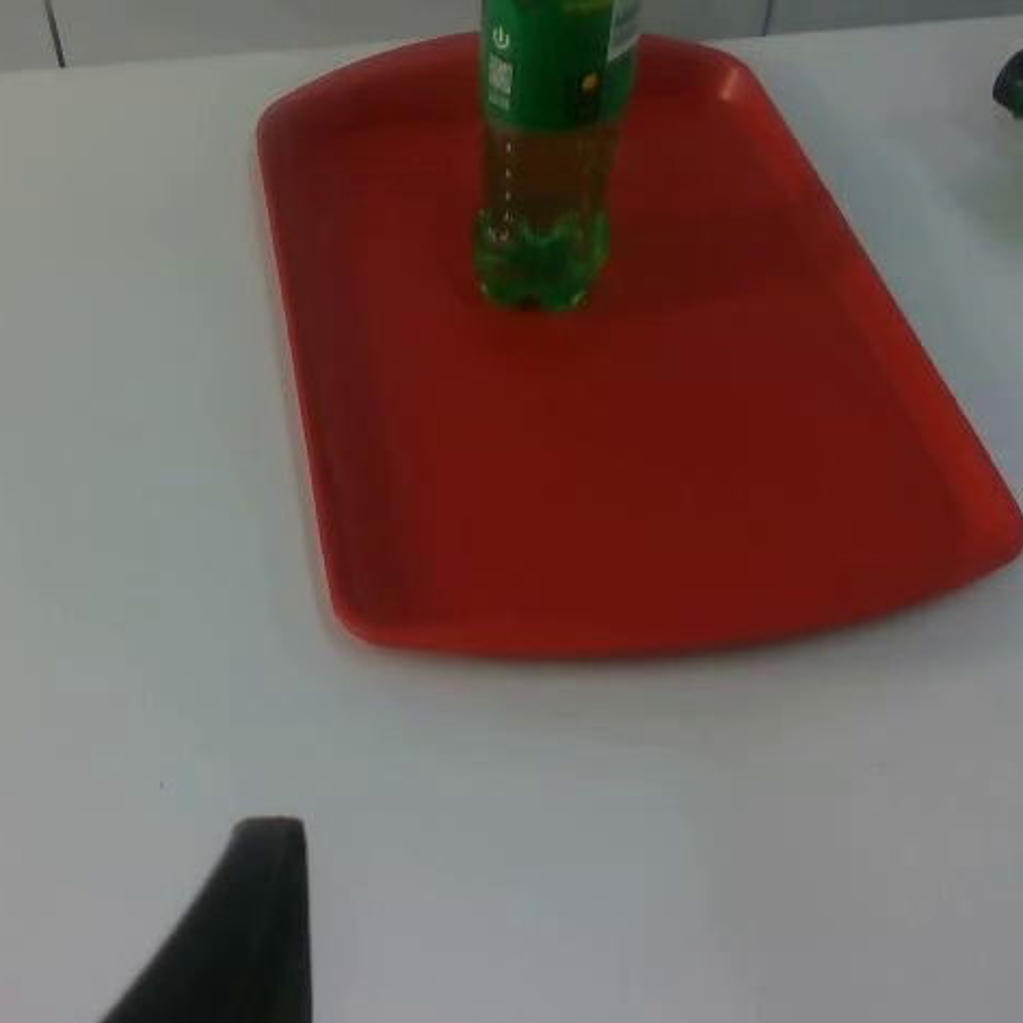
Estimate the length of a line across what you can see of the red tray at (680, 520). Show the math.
True size: about 25.8 cm
Edges: (297, 388), (890, 294)
Size in the image = sqrt((890 - 297)^2 + (388 - 294)^2) = 600 px
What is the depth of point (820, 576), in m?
0.49
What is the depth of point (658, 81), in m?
0.68
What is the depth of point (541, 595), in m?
0.48
